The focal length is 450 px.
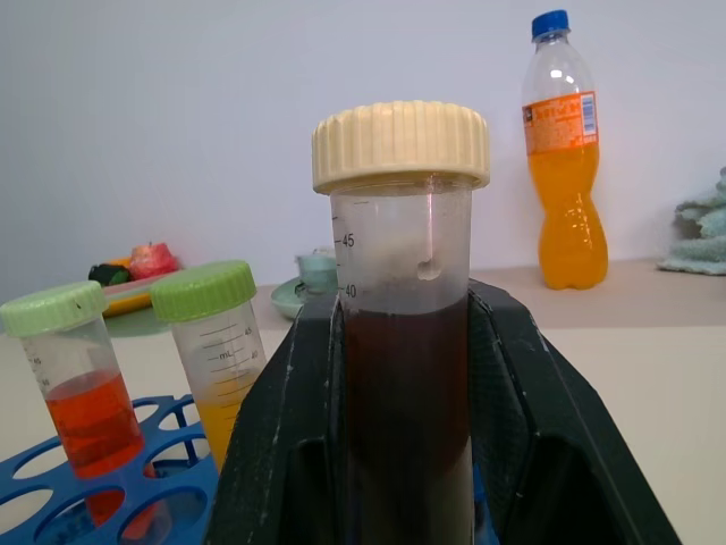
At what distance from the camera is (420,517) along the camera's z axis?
0.273 feet

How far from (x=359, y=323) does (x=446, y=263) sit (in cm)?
1.9

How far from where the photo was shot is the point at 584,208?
41.3cm

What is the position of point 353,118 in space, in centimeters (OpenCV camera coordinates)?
(-0.1, -2.5, 7.2)

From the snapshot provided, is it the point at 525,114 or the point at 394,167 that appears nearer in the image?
the point at 394,167

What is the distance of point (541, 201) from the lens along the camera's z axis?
0.42 metres

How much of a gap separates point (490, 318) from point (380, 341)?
0.02 metres

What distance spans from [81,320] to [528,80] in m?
0.40

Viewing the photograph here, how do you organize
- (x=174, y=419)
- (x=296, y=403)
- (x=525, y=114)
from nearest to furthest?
1. (x=296, y=403)
2. (x=174, y=419)
3. (x=525, y=114)

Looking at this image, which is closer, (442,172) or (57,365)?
(442,172)

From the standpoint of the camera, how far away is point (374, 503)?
0.08m

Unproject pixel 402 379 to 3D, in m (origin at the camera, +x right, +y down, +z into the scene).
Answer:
(0.008, 0.019, 0.080)

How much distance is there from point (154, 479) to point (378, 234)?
0.477 ft

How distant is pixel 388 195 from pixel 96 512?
175 mm

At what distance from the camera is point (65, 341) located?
167mm

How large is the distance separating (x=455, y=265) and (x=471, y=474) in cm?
4.4

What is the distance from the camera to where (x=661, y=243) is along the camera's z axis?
1.475 feet

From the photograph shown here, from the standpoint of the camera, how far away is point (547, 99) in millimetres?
387

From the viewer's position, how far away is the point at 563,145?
1.269ft

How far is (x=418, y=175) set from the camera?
0.239 ft

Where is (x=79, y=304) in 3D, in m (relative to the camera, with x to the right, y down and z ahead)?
(-0.106, 0.013, 0.170)

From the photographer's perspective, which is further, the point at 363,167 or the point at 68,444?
the point at 68,444

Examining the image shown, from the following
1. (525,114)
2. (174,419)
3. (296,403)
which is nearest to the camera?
(296,403)
